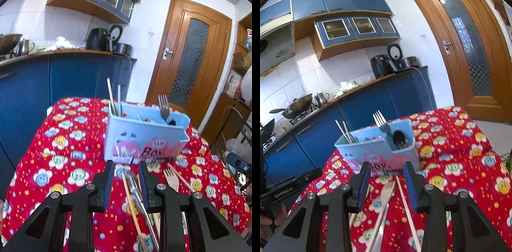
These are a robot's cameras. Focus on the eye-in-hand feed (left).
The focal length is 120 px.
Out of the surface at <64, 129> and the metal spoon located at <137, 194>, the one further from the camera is the surface at <64, 129>.
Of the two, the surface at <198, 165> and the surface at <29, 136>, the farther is the surface at <29, 136>.
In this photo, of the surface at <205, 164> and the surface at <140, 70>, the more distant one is the surface at <140, 70>.
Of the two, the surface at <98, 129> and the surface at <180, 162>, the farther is the surface at <98, 129>.
